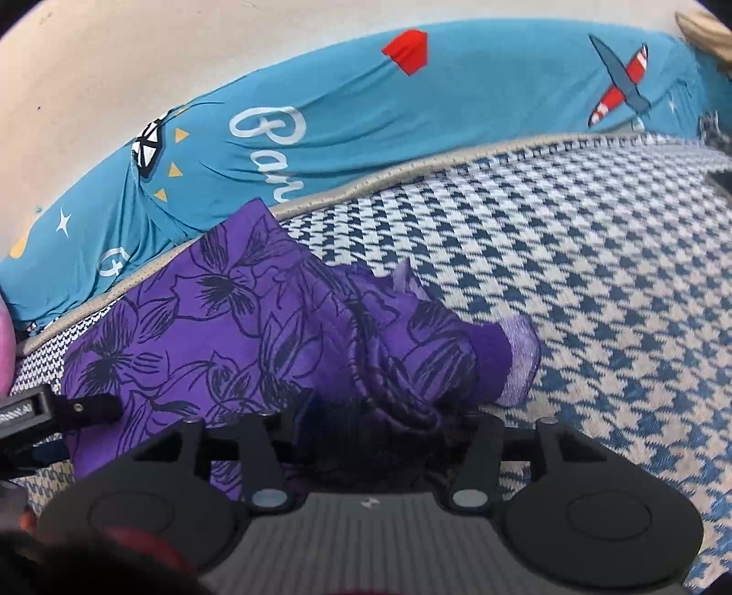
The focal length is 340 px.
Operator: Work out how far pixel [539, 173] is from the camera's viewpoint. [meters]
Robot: That's 0.295 meters.
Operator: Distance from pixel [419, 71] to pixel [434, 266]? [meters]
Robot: Roughly 0.243 meters in a straight line.
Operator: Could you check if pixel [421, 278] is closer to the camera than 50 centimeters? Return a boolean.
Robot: true
